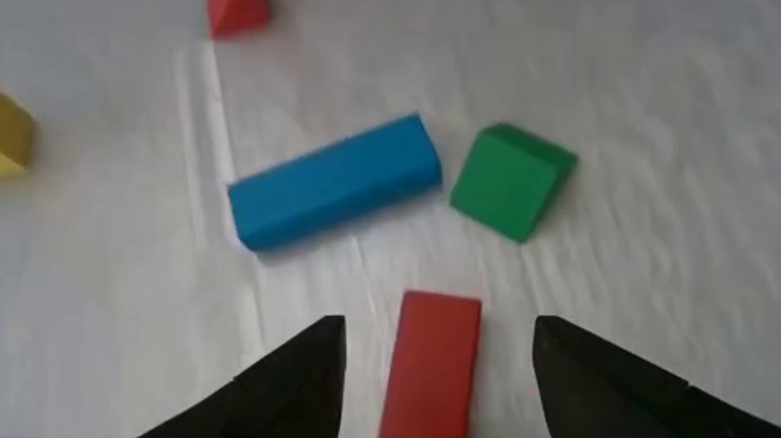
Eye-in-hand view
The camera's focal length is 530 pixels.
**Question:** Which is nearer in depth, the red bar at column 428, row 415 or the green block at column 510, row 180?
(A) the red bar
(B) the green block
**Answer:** (A)

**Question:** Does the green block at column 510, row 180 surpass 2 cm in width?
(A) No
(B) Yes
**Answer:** (B)

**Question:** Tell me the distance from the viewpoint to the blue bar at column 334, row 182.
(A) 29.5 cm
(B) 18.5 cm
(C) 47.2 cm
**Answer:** (B)

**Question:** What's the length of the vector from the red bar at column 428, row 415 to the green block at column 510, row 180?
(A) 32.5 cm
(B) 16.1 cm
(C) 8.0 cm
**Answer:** (C)

